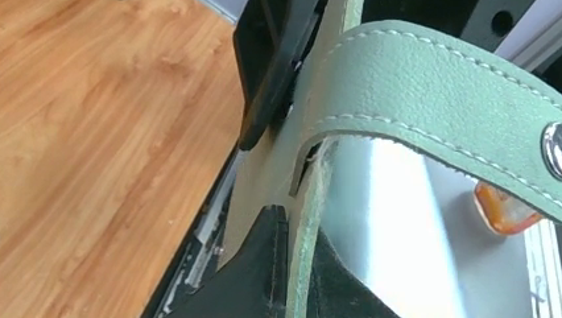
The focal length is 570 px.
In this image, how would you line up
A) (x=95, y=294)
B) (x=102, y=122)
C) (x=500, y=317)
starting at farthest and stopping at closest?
(x=500, y=317) > (x=102, y=122) > (x=95, y=294)

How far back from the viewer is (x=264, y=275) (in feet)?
0.321

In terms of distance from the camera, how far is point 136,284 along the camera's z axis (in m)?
0.525

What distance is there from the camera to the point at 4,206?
0.500 meters

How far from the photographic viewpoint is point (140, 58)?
2.288ft

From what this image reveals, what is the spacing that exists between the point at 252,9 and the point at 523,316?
2.469 ft

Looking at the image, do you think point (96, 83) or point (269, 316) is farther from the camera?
point (96, 83)

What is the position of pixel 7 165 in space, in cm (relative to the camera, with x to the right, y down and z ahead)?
(-24.8, 0.6, 52.4)

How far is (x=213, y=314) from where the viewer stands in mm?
81

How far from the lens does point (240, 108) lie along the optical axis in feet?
2.439

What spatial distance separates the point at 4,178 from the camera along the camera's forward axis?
514 millimetres

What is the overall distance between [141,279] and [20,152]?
16.4cm

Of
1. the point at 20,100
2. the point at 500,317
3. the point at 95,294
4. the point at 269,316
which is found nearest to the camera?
the point at 269,316

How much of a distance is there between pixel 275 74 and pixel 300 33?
16 mm

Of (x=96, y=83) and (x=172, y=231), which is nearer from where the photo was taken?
(x=172, y=231)

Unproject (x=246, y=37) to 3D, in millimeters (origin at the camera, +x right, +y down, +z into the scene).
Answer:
(-14, -49, 227)

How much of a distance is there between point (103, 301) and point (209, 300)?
0.448 metres

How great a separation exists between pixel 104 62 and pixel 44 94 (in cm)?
9.3

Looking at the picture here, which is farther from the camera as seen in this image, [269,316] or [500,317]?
[500,317]

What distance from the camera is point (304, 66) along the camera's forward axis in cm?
17.7

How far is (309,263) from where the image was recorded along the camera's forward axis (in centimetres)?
10.1

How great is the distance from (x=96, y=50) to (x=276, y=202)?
578 mm

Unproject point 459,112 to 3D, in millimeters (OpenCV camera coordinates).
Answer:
(28, -7, 88)
